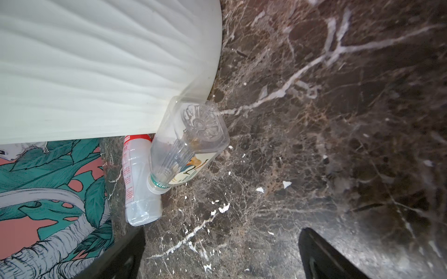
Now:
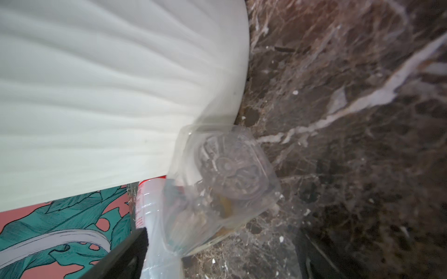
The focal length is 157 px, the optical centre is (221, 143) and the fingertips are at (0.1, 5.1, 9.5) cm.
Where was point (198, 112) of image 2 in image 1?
[183, 88]
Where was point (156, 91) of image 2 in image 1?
[158, 71]
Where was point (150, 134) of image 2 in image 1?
[150, 99]
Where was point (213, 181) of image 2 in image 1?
[191, 130]
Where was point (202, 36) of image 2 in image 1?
[189, 37]
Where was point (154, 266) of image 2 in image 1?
[141, 200]
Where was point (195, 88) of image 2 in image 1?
[182, 71]
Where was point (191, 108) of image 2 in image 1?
[178, 85]
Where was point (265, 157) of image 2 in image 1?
[224, 123]
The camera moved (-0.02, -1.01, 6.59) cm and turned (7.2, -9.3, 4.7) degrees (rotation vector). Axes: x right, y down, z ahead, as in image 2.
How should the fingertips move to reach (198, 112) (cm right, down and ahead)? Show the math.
In image 1: (183, 88)
Lens distortion: small
With the camera's turn undone = (183, 88) rotated by (-7.2, 9.3, -4.7) degrees = (207, 113)
Parallax in x = 207 - 198 = 9 px, too small to triangulate
Estimated depth ~ 11.2 cm
Right of the camera ~ -1.6 cm
Down from the camera ~ -2.0 cm
Offset = (right, down, depth) - fingertips = (-1.6, -2.0, 11.2) - (0.1, 5.1, 9.5) = (-1.7, -7.1, 1.7) cm
Between the fingers? no
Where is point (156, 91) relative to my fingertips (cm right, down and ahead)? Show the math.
In image 1: (158, 71)
Lens distortion: small
With the camera's turn undone = (158, 71) rotated by (-7.2, 9.3, -4.7) degrees = (184, 100)
Parallax in x = 184 - 156 = 28 px
Pixels from centre = 184 - 221 = -37 px
Depth = (focal length * move right - pixels from centre * move ahead) / parallax = (157 * (-0.02) - (-37) * 6.59) / 28 = (-3.14 - (-243.83)) / 28 = 240.69 / 28 = 8.6 cm
Right of the camera ~ -3.5 cm
Down from the camera ~ -2.6 cm
Offset = (right, down, depth) - fingertips = (-3.5, -2.6, 8.6) - (0.1, 5.1, 9.5) = (-3.6, -7.7, -0.9) cm
Between the fingers? no
